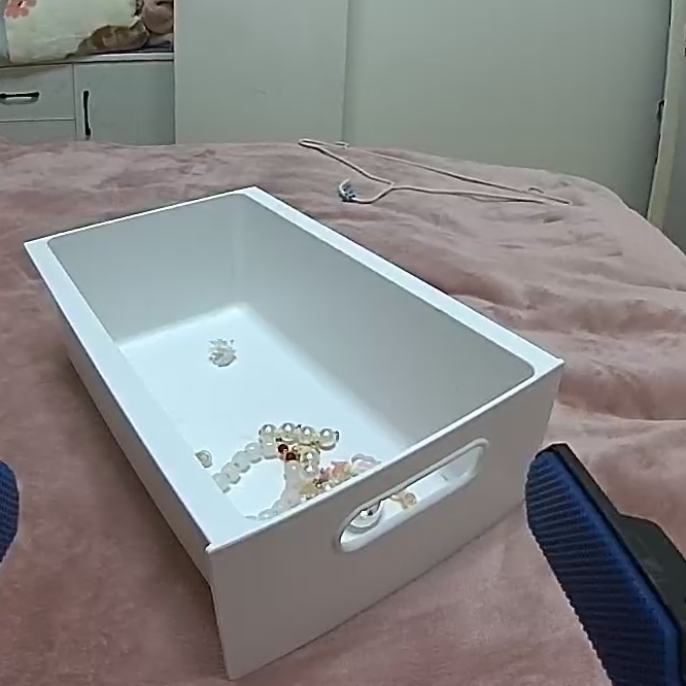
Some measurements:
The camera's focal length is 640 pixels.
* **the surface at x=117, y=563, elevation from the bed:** 0 inches
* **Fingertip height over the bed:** 6 inches
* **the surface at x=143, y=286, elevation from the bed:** 2 inches
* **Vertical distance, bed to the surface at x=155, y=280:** 2 inches
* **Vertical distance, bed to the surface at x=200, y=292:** 1 inch
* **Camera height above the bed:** 10 inches
